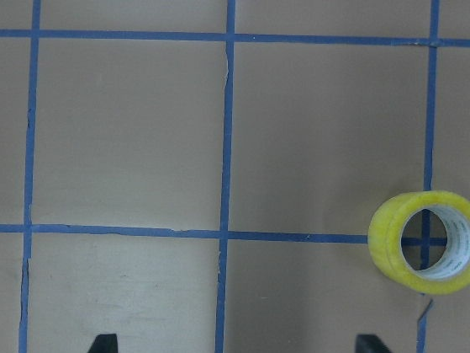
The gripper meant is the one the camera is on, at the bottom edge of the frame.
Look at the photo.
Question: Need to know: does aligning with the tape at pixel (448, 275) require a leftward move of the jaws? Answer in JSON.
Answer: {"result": false}

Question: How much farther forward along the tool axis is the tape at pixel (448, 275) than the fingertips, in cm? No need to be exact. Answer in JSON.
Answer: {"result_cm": 26}

